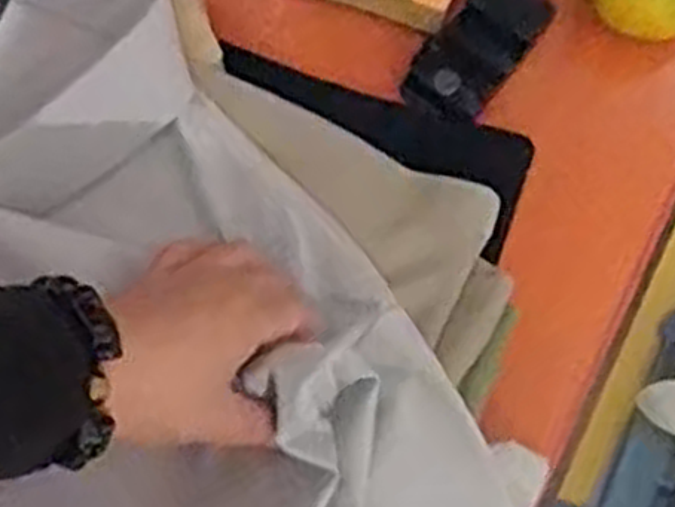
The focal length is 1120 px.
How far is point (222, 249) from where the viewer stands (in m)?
0.50

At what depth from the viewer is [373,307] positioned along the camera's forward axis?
508 millimetres

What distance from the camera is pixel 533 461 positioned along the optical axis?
0.51 m

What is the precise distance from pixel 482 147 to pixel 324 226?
0.09m

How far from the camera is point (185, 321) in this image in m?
0.43

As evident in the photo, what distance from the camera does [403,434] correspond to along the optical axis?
0.48m

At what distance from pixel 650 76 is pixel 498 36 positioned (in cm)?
7.9

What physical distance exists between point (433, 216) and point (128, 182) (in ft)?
0.47

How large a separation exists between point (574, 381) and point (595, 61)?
16.3cm

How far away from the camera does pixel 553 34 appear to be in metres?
0.58

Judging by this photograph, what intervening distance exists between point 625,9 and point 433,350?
0.633ft

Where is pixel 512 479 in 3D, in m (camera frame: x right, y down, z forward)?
(0.078, 0.102, 0.496)

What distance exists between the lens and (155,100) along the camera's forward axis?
1.695 ft

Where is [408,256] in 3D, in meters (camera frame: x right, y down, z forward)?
(0.033, 0.002, 0.530)

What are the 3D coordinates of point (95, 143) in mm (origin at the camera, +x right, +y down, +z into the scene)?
(-109, -49, 515)

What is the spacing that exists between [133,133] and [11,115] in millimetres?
55

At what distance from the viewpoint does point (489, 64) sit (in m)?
0.57

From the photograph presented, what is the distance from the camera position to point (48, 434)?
392 millimetres
